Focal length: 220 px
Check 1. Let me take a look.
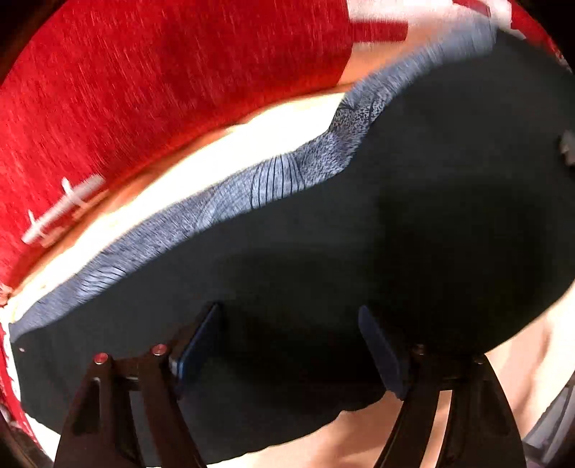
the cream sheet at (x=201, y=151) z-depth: 18.2 centimetres
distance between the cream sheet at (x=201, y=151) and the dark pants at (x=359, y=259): 16.4 centimetres
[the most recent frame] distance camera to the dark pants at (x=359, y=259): 11.7 centimetres
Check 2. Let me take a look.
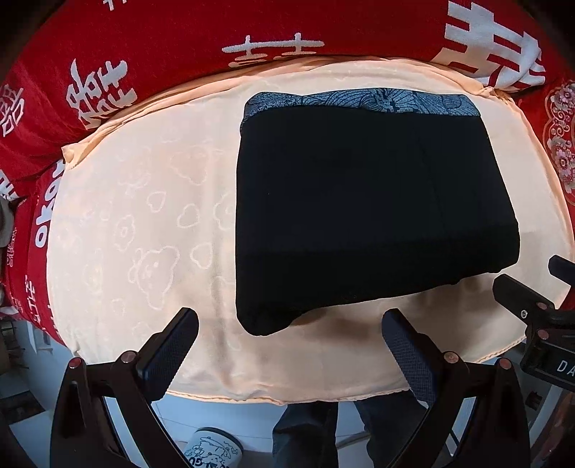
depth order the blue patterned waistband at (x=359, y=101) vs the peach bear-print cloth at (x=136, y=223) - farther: The peach bear-print cloth
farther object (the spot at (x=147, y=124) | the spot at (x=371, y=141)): The spot at (x=147, y=124)
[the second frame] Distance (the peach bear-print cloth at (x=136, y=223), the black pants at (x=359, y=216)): 29.4 centimetres
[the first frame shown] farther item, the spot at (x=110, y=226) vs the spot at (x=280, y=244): The spot at (x=110, y=226)
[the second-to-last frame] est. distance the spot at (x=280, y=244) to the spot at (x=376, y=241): 5.6 centimetres
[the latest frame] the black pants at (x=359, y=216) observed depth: 15.3 centimetres
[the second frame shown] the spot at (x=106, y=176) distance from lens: 29.2 centimetres
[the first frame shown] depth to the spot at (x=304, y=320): 11.4 centimetres
